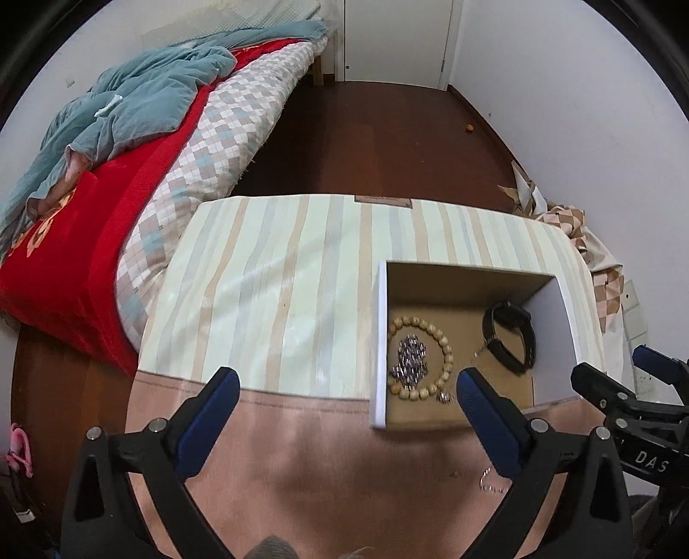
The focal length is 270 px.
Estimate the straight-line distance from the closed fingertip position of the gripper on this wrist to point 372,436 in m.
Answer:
0.110

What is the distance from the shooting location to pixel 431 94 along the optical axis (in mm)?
1550

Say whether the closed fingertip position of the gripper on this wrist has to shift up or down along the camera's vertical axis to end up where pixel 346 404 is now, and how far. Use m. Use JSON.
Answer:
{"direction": "down", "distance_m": 0.060}

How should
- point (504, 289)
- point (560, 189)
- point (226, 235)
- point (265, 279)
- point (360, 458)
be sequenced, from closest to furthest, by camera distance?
point (360, 458), point (504, 289), point (265, 279), point (226, 235), point (560, 189)

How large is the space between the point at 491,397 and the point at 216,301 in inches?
9.98

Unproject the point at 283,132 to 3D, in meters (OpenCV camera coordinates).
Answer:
(-0.334, -0.835, 1.174)

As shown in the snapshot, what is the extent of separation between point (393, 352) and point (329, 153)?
3.573 ft

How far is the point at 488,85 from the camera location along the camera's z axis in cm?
107.3

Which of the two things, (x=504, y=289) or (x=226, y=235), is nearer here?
(x=504, y=289)

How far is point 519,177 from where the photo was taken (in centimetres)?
68.6

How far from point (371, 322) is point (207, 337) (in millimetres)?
160

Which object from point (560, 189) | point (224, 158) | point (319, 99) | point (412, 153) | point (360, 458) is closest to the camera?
point (360, 458)

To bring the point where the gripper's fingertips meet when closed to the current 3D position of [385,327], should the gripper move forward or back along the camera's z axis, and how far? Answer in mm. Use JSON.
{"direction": "forward", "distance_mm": 38}

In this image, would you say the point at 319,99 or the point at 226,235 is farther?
the point at 319,99

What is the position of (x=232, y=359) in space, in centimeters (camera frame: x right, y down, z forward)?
(-10.6, 6.3, 22.3)

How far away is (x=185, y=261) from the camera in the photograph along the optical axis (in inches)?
10.69

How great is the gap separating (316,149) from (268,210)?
961 mm

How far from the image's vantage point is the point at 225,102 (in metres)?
0.441

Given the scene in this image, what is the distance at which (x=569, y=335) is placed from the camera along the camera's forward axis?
16.7cm

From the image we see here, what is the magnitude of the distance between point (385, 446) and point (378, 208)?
259mm

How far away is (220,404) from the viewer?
8.6 centimetres

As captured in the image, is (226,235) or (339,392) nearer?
(339,392)

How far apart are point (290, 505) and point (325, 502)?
1.18 inches

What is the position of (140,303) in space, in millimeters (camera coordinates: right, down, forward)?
(-246, 14, 243)

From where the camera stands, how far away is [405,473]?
0.180 metres

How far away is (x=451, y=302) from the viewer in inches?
9.57

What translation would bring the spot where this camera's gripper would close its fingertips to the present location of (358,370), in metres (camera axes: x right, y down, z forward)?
(0.010, 0.034, 0.092)
